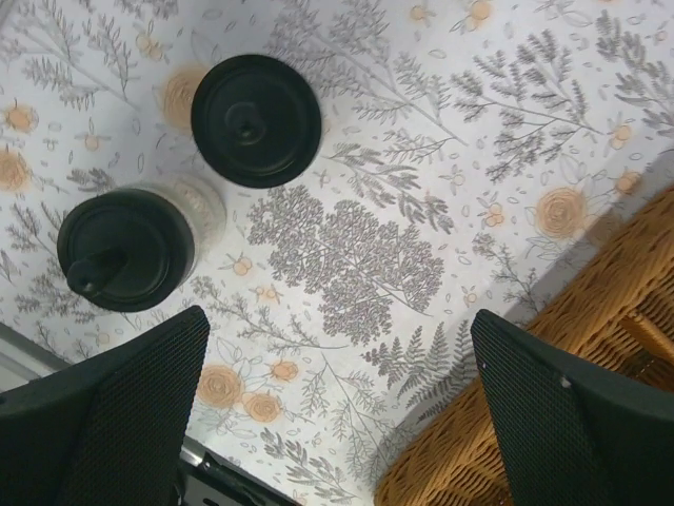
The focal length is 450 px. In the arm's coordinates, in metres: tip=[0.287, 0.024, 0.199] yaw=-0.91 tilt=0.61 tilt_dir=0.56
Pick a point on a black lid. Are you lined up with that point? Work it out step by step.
Black lid: at (257, 110)
Where the gripper would land, going straight down: (325, 213)
Error right in the image ≈ -0.033 m
Error up in the image ≈ 0.068 m
Image right, in the arm's axes = (cos(yaw), sin(yaw)) = (cos(-0.91), sin(-0.91)) = (0.614, -0.790)
Image up, in the arm's axes = (-sin(yaw), cos(yaw)) = (0.790, 0.614)
Move = error right * image right + error up * image up = -0.033 * (0.614, -0.790) + 0.068 * (0.790, 0.614) = (0.033, 0.068) m
Target = tip + move = (0.287, 0.024) + (0.033, 0.068) = (0.320, 0.092) m
Length of the move = sqrt(0.033^2 + 0.068^2) = 0.076 m
Lined up (within 0.02 m)? 0.076 >= 0.02, so no
